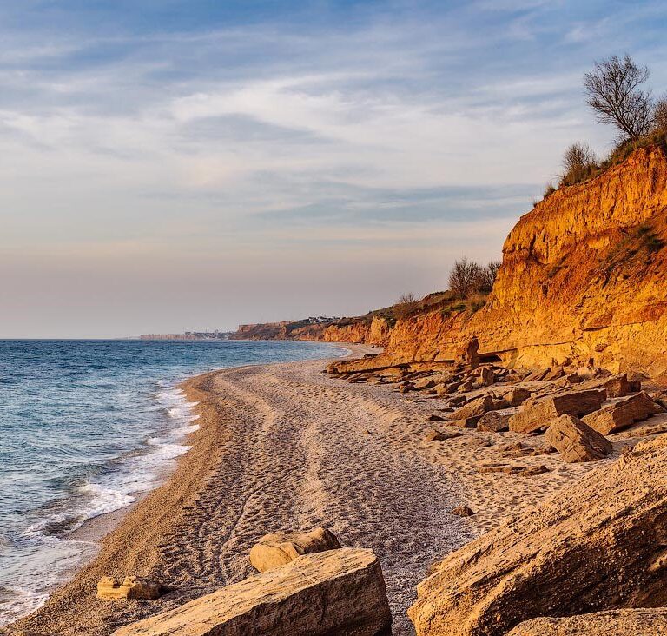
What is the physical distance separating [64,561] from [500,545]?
28.8 feet

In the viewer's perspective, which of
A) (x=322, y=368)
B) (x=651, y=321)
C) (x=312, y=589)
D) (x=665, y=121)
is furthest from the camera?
(x=322, y=368)

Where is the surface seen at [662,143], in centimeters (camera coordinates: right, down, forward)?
(1483, -786, 2678)

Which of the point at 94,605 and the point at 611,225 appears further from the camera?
the point at 611,225

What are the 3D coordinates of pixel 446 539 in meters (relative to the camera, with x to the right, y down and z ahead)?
(1.90, 3.71, 9.98)

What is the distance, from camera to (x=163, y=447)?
2217cm

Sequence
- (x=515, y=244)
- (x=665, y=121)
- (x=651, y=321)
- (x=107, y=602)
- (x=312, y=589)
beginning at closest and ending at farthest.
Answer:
(x=312, y=589) < (x=107, y=602) < (x=651, y=321) < (x=665, y=121) < (x=515, y=244)

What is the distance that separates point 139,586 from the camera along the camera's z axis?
8.80m

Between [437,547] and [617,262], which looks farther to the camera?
[617,262]

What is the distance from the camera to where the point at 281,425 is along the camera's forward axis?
24641mm

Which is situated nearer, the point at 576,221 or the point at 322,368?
the point at 576,221

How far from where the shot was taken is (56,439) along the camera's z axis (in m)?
23.7

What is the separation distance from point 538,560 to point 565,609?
0.44 metres

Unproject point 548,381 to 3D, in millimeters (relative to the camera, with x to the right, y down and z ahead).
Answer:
(9483, 2816, 26188)

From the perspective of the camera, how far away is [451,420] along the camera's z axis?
20.8 m

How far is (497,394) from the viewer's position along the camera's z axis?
25.3m

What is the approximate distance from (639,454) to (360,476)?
29.4 feet

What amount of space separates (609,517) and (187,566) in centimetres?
711

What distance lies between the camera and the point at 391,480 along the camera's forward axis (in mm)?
14281

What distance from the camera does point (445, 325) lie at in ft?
151

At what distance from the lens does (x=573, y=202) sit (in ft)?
102

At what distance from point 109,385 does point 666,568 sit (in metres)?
49.3

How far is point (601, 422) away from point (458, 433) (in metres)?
4.55
